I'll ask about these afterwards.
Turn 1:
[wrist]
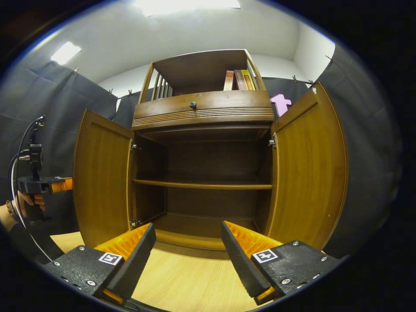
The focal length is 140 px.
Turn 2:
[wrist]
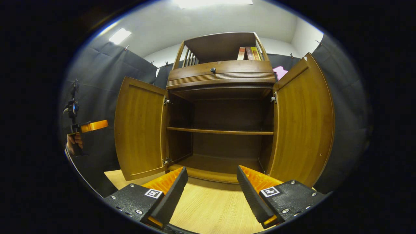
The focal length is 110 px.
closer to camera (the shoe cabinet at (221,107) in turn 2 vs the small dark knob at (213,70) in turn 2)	small dark knob
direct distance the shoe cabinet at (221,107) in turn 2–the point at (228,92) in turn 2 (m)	0.273
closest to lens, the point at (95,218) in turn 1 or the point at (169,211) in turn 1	point at (95,218) in turn 1
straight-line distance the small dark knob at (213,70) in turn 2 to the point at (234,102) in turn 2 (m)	0.397
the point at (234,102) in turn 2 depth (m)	0.784
